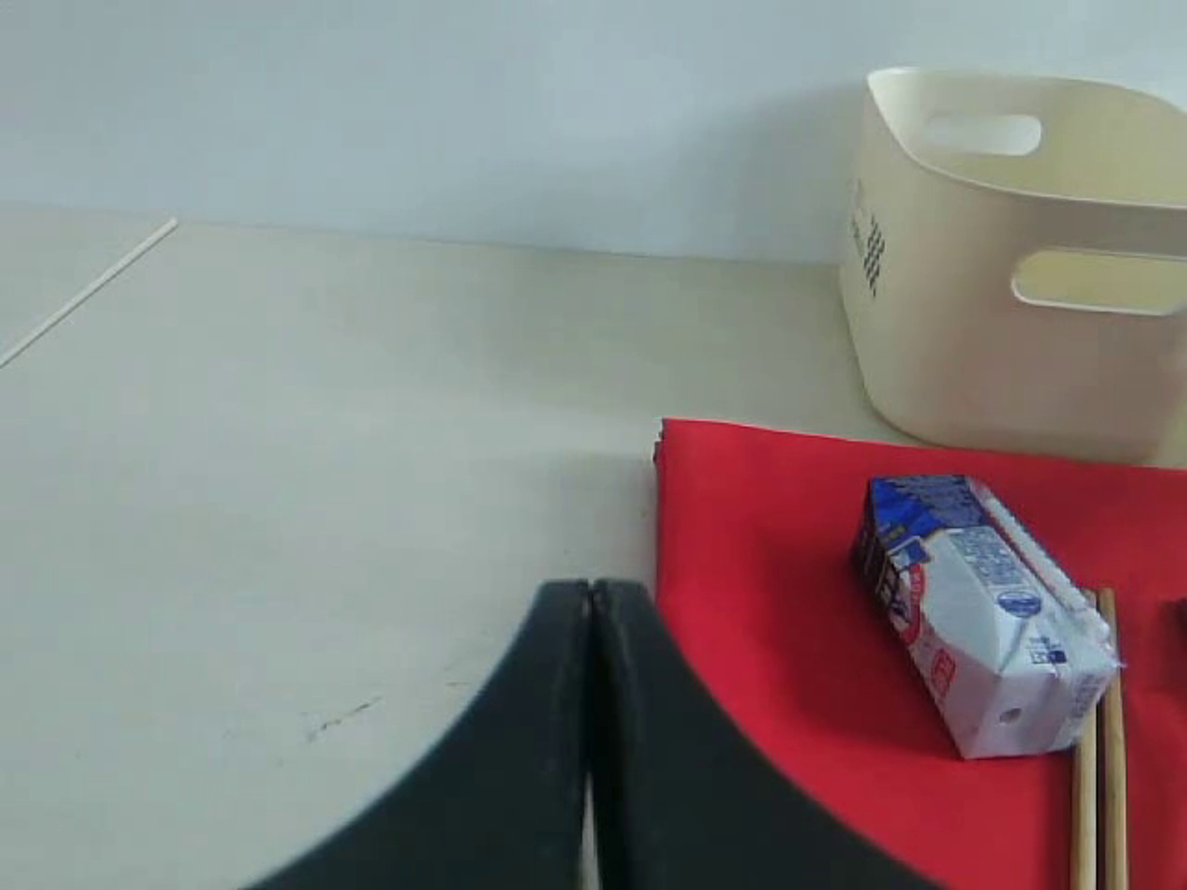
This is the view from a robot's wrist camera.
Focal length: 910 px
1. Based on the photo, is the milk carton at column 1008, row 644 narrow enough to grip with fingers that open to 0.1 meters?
yes
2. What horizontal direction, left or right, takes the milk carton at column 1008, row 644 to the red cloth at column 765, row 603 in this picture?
left
